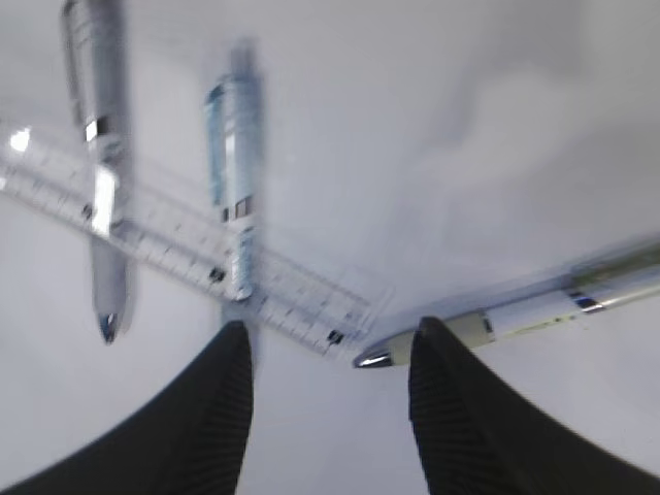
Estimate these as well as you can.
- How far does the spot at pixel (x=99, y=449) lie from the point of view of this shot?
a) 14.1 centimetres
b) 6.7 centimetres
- b)
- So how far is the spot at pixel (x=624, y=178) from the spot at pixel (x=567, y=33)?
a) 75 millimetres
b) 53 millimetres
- b)
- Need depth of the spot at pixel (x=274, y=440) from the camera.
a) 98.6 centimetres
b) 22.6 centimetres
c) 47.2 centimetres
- b)
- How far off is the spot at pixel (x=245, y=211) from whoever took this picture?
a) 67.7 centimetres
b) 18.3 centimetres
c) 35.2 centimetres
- b)
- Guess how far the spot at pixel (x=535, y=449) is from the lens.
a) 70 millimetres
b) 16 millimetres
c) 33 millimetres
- a)
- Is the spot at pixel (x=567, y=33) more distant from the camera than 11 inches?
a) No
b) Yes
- a)
